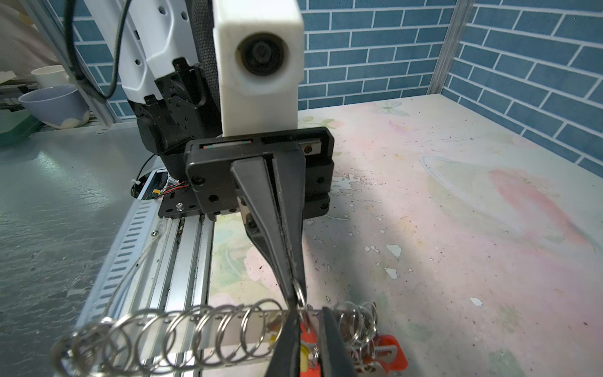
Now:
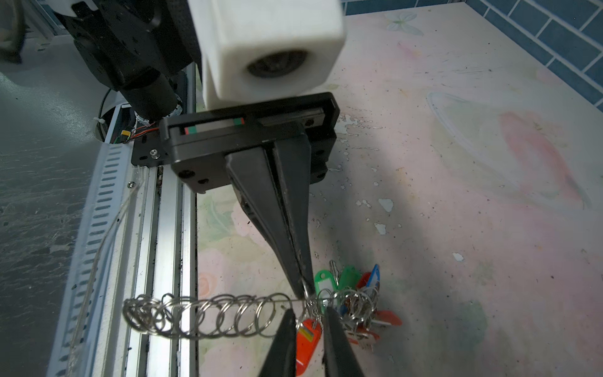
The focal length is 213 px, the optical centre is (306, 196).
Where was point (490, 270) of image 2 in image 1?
[514, 315]
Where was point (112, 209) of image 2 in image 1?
[133, 255]
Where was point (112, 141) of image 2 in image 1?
[144, 198]
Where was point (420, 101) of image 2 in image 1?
[414, 163]
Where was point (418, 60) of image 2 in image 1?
[408, 133]
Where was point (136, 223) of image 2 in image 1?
[153, 268]
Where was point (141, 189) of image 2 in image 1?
[162, 237]
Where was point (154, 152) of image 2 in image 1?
[179, 205]
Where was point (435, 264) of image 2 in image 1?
[453, 310]
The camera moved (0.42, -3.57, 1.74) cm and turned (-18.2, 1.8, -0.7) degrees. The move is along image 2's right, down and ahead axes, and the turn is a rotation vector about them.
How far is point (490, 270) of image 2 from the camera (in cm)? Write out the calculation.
Match in image 1: (514, 315)
Lens distortion: small, but non-square pixels can throw off triangulation
Depth ≈ 25.1 cm
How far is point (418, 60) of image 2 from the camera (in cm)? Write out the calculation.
Match in image 1: (408, 133)
Lens distortion: small, but non-square pixels can throw off triangulation
Depth ≈ 44.4 cm
